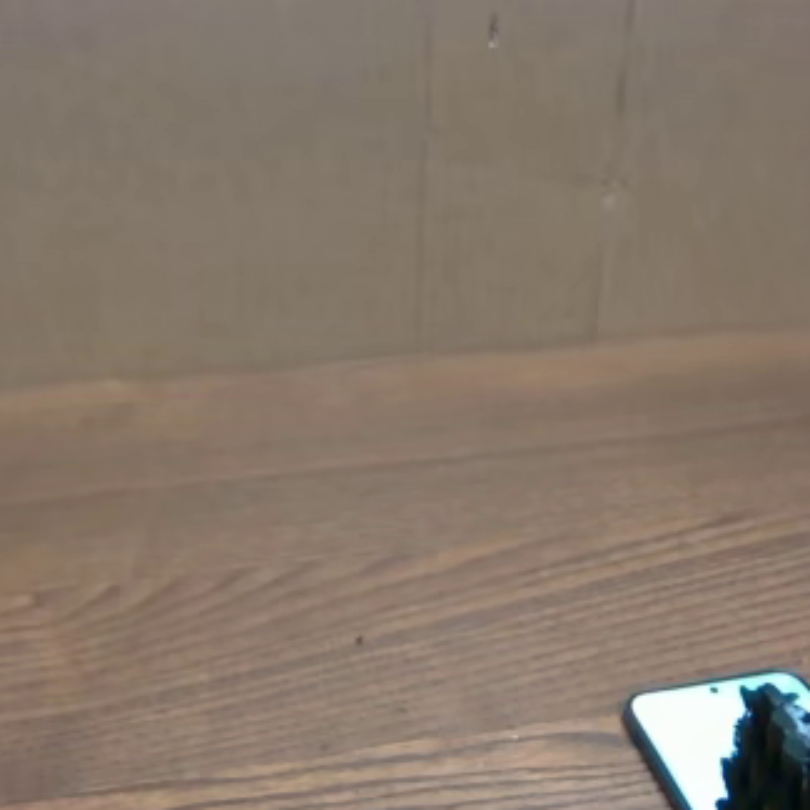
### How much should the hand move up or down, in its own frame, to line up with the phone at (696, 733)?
Move 15.6cm down.

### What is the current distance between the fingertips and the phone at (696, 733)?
Estimated at 25.2cm.

